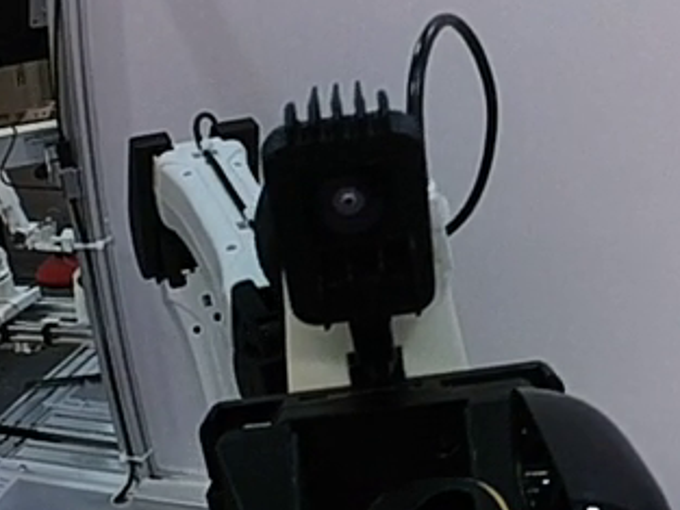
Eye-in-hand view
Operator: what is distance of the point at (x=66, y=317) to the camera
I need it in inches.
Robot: 51.9
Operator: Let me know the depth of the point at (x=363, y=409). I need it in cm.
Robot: 18.1
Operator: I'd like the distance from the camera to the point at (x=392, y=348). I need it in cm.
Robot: 19.1
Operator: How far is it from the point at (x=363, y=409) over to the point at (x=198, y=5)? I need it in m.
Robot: 0.578
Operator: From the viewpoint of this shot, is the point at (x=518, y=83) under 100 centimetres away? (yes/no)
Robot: Yes.
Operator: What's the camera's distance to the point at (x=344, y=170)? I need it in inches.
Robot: 6.3
